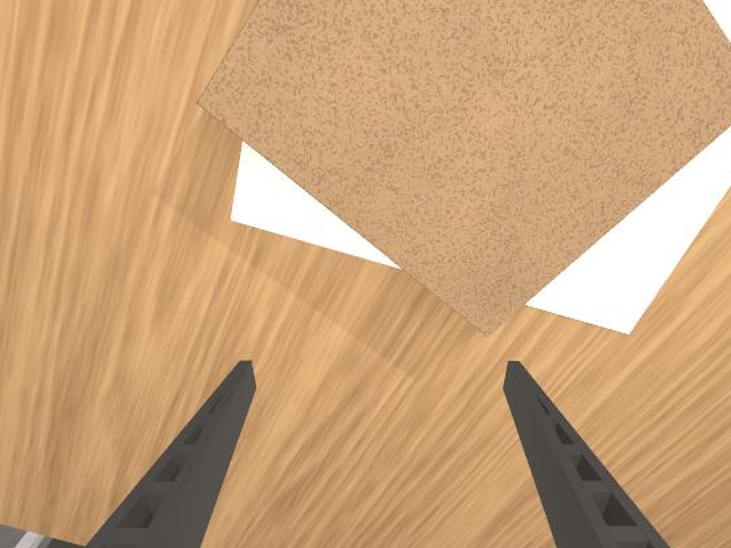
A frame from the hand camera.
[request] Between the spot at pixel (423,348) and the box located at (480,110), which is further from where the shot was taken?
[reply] The spot at pixel (423,348)
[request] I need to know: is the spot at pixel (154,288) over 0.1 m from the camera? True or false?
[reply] True
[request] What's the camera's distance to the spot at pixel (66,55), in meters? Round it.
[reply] About 0.24 m
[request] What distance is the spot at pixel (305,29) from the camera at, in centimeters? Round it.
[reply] About 21 cm
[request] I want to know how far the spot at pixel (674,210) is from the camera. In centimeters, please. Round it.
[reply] About 26 cm
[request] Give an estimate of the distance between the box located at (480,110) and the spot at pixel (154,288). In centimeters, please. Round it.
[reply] About 25 cm
